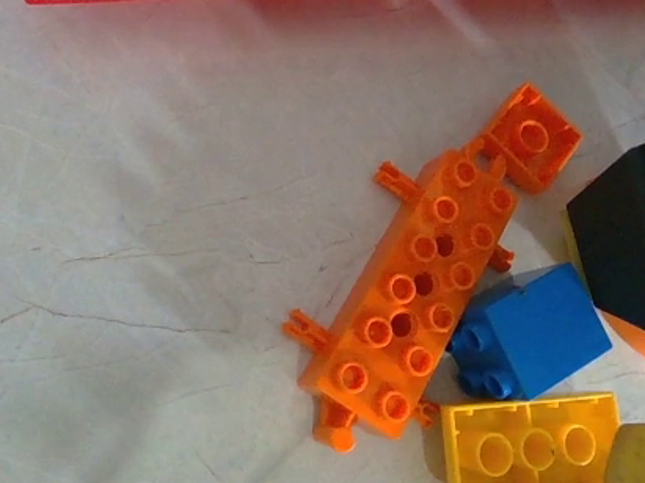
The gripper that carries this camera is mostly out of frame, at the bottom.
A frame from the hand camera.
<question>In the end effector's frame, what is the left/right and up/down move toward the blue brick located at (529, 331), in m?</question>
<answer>right by 0.074 m and down by 0.042 m</answer>
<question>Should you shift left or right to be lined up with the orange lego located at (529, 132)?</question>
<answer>right</answer>
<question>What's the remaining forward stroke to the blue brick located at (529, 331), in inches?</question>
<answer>3.6 in</answer>
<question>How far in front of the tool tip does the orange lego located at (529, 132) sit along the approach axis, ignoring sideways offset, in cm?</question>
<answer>16.2 cm</answer>
